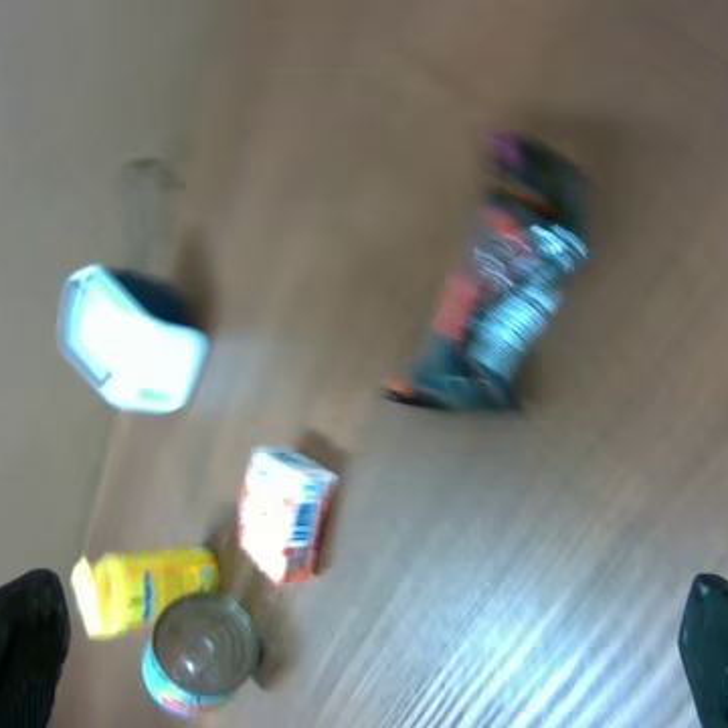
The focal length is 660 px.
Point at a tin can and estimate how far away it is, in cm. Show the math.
Pixel: (203, 648)
Endpoints: (157, 622), (237, 685)
Apparent size = √((237 - 157)² + (685 - 622)²) = 102 px
Real size ≈ 6.8 cm
Distance = focal length × real size / apparent size = 660 × 6.8 / 102 = 44.0 cm
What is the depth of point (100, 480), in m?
0.826
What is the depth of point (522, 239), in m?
0.275
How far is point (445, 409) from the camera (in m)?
0.328
